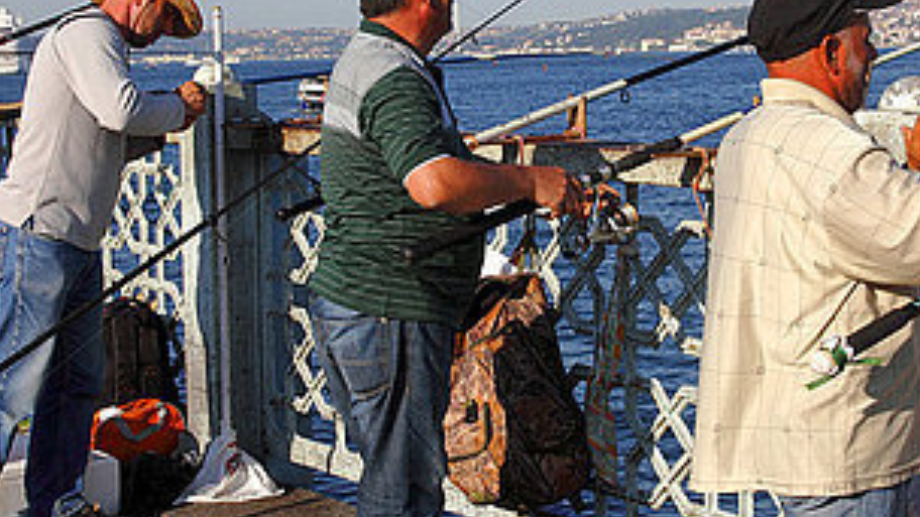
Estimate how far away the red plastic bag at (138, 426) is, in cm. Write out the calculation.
Edge pixels: (91, 437), (186, 426)
True span ≈ 31.9 cm
Span in the image = √((186 − 91)² + (437 − 426)²) = 96 px
Focal length ≈ 1630 px
Depth = focal length × true span / span in the image = 1630 × 31.9 / 96 = 541.6 cm
